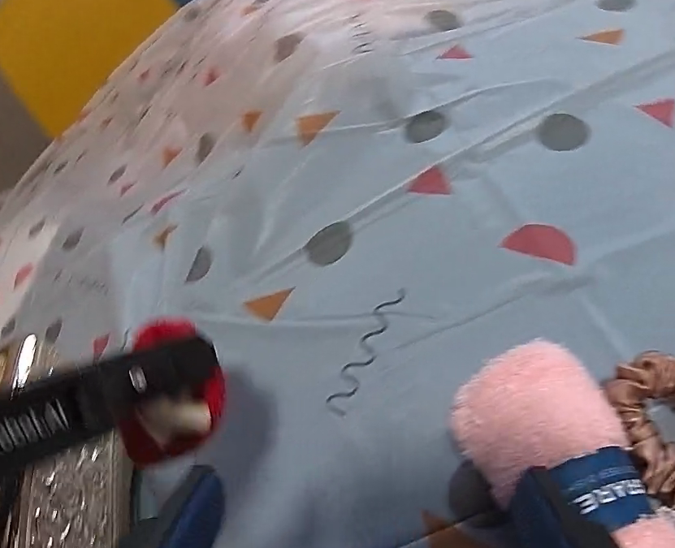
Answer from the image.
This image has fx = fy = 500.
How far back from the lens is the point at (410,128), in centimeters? 32.5
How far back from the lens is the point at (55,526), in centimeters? 18.7
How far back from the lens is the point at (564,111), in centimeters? 26.8
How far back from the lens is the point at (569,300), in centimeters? 20.1
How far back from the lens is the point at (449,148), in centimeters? 29.5
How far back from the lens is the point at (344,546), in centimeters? 18.5
